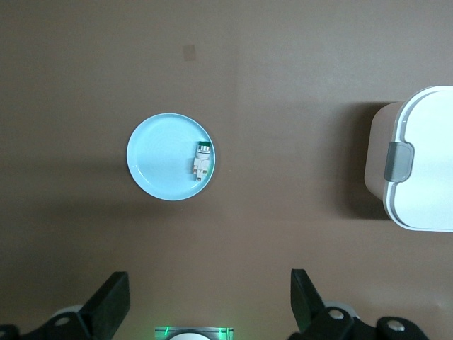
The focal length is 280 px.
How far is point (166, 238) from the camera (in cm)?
63.1
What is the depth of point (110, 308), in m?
0.127
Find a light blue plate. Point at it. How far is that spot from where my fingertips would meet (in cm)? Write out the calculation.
Where the fingertips would meet: pixel (211, 276), depth ≈ 16.4 cm
Light blue plate: pixel (163, 144), depth ≈ 58.1 cm
Forward = object depth - fingertip depth = 58.1 - 16.4 = 41.7 cm
Right of the fingertips ≈ -12.9 cm
Down from the fingertips ≈ -12.2 cm
Distance = sqrt(forward^2 + right^2 + down^2) = sqrt(41.7^2 + (-12.9)^2 + (-12.2)^2) = 45.3 cm
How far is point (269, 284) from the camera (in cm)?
65.7
